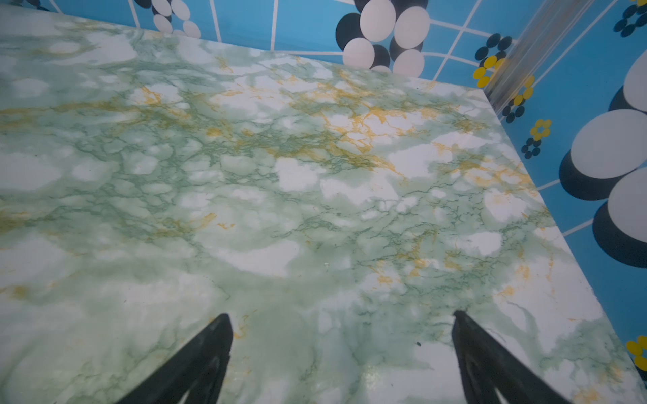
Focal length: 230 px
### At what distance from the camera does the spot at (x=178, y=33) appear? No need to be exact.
34 cm.

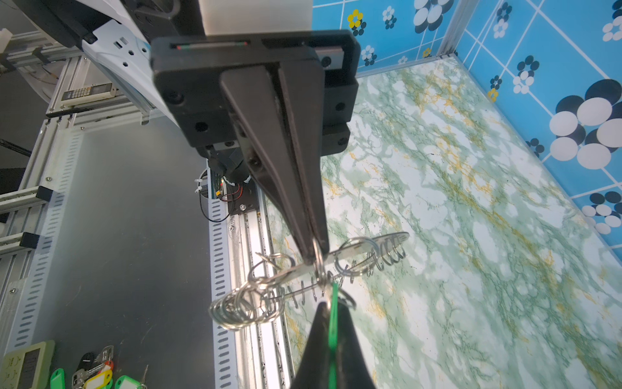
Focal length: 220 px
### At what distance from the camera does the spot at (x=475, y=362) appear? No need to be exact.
40 cm.

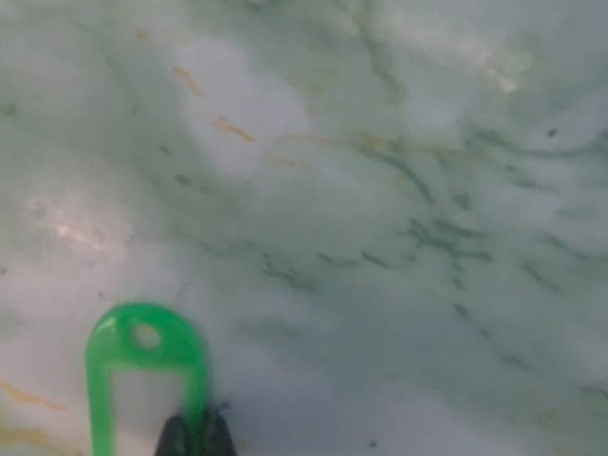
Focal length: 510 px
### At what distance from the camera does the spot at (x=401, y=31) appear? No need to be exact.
8 cm.

